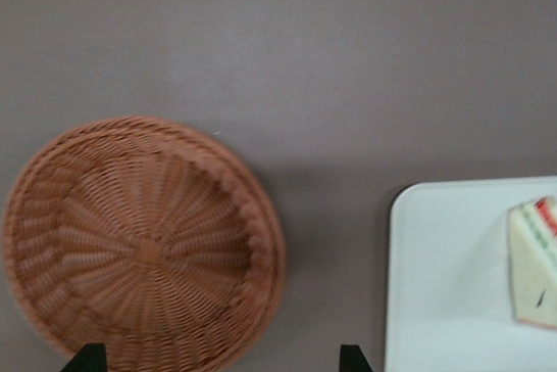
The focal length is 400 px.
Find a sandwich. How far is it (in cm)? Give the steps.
Position in the image: (547, 264)
Edge pixels: (543, 197), (543, 326)
Size in pixels = 326 - 197 = 129 px
Physical size ~ 14.0 cm
Depth = focal length * physical size / size in pixels = 400 * 14.0 / 129 = 43.4 cm
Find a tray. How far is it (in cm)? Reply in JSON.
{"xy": [447, 279], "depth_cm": 46.2}
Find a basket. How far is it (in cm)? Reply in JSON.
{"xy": [141, 248], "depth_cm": 44.3}
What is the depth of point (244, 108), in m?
0.416
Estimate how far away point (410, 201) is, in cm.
43.8
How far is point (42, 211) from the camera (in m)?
0.418
